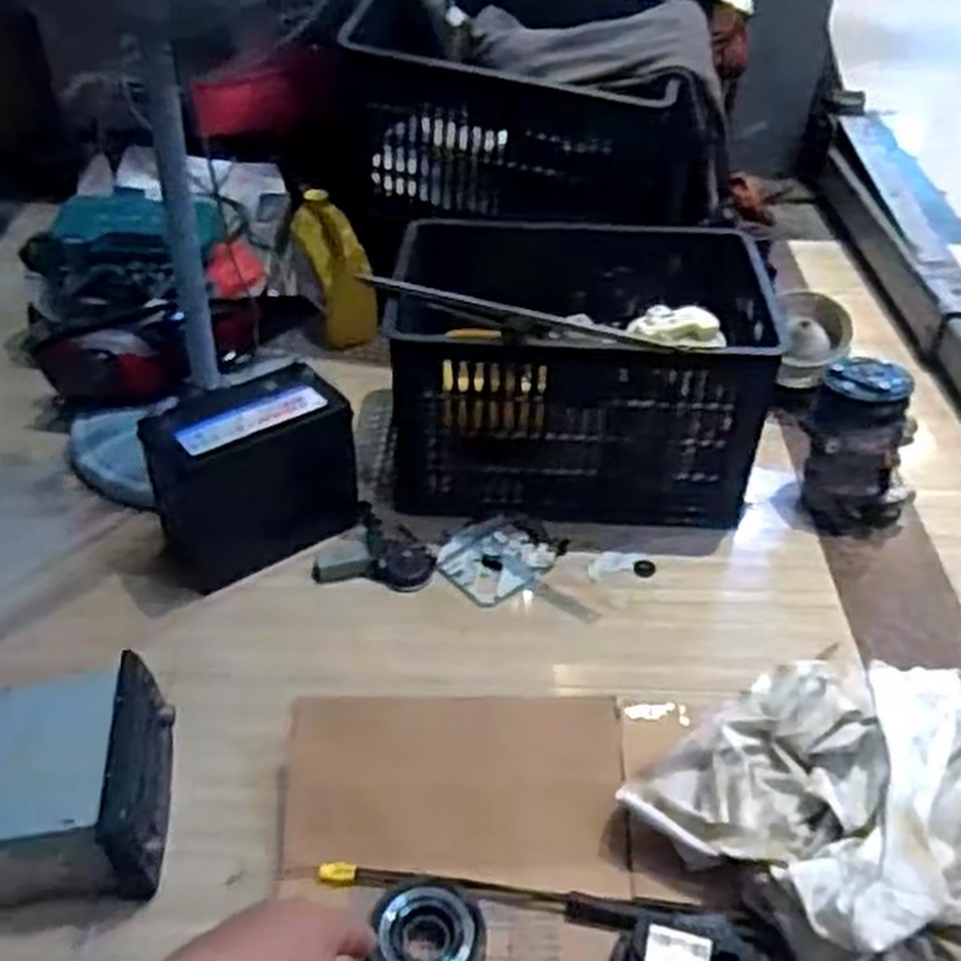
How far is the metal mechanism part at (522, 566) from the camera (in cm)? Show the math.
Opposite edges: (437, 554), (597, 618)
True size ≈ 21.9 cm
Size in the image = sqrt((597 - 437)^2 + (618 - 554)^2) = 172 px
Focal length ≈ 1000 px
Distance = focal length * true size / size in the image = 1000 * 21.9 / 172 = 127.3 cm
